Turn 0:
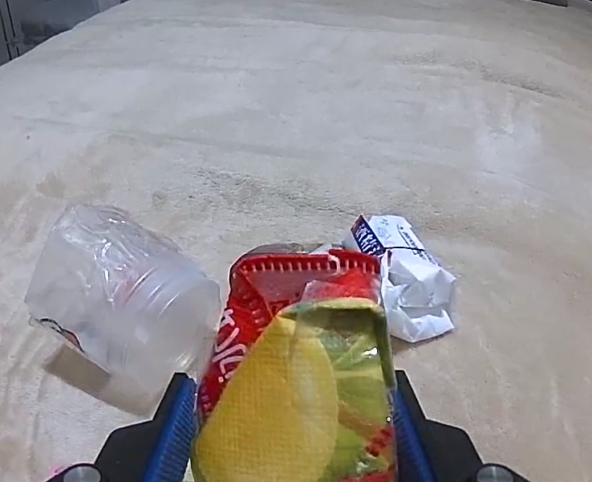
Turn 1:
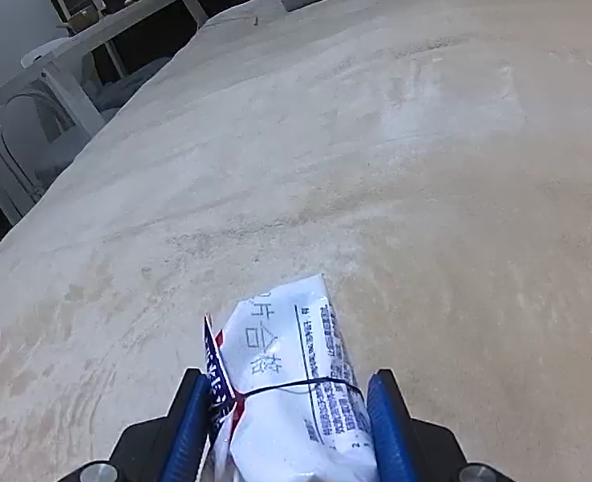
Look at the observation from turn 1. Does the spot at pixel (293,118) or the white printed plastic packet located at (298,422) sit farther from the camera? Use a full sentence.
Of the spot at pixel (293,118) and the white printed plastic packet located at (298,422), the one farther from the camera is the spot at pixel (293,118).
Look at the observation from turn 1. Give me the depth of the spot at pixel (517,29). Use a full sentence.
The range from the camera to the spot at pixel (517,29) is 52.4 centimetres.
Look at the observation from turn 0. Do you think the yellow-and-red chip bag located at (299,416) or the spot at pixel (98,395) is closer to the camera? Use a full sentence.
Of the two, the yellow-and-red chip bag located at (299,416) and the spot at pixel (98,395), the one nearest the camera is the yellow-and-red chip bag located at (299,416).
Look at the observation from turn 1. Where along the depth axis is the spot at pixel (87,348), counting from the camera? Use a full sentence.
Along the camera's viewing axis, the spot at pixel (87,348) is 38.5 centimetres out.
